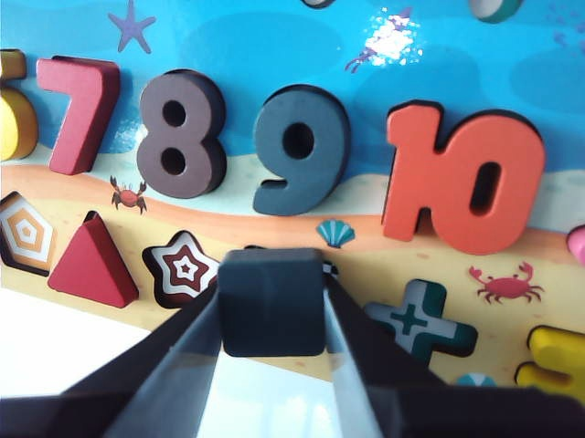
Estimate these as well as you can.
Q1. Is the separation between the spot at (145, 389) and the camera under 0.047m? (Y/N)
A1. N

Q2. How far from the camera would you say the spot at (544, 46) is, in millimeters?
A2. 102mm

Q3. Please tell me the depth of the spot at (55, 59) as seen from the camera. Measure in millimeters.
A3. 134mm

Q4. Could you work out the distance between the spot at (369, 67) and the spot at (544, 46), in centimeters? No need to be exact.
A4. 4cm

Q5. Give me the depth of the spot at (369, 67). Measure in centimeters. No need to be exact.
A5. 11cm

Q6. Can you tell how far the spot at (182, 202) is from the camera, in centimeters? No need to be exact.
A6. 14cm

